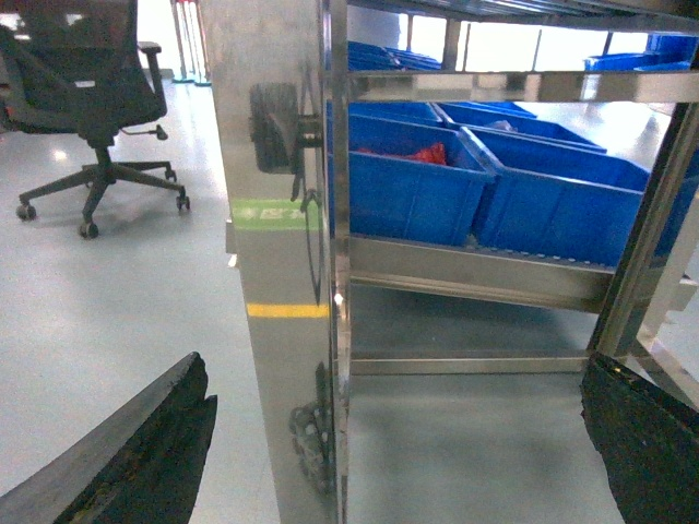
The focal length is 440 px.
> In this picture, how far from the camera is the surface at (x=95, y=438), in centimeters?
About 7.0 cm.
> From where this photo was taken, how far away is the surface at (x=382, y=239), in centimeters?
Maybe 85.9 cm.
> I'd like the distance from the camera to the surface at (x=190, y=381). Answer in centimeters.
About 8.8 cm from the camera.
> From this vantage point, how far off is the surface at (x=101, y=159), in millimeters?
Roughly 1758 mm from the viewpoint.
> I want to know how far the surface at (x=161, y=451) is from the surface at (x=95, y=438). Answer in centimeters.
About 1.1 cm apart.
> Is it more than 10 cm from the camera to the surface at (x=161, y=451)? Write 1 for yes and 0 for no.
0
